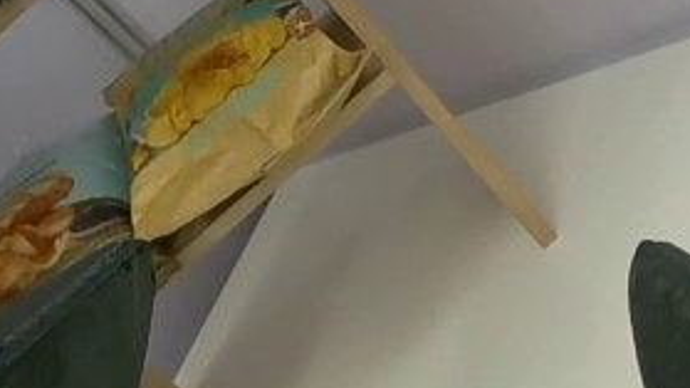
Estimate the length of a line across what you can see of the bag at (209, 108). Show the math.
True size: about 17.3 cm
Edges: (131, 175), (314, 20)
Size in the image = sqrt((314 - 131)^2 + (175 - 20)^2) = 240 px
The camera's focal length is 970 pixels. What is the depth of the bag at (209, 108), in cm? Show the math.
Depth = focal length * true size / size in the image = 970 * 17.3 / 240 = 69.9 cm
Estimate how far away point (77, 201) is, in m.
0.72
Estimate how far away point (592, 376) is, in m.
0.67
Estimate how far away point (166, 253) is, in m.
0.68
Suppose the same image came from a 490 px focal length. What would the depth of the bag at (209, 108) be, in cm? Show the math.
Depth = focal length * true size / size in the image = 490 * 17.3 / 240 = 35.3 cm
